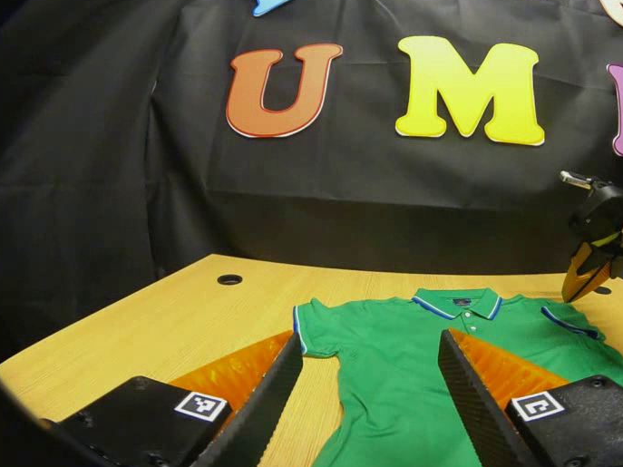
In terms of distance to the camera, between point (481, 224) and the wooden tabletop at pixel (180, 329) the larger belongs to point (481, 224).
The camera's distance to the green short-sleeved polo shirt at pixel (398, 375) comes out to 27.9 cm.
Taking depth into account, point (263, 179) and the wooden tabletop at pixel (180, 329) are 42.3 cm apart.
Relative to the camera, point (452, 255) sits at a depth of 58.2 cm.
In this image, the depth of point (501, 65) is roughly 43.3 cm.
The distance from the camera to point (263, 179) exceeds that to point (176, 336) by 31.2 cm.
